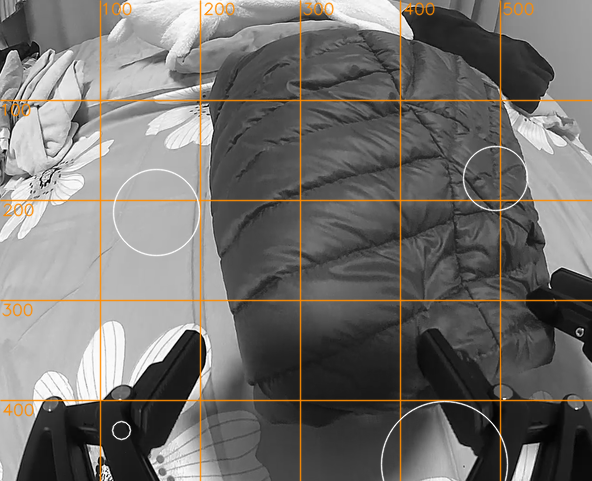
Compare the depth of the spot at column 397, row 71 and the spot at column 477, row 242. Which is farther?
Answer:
The spot at column 397, row 71.
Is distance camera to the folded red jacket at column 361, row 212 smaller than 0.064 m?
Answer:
No.
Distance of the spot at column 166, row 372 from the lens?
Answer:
About 0.080 m.
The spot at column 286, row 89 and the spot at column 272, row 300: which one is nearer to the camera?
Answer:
The spot at column 272, row 300.
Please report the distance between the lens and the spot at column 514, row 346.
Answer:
About 0.101 m.
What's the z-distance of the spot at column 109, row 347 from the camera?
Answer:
About 0.185 m.
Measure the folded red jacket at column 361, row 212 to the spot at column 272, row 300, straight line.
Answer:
About 0.052 m.
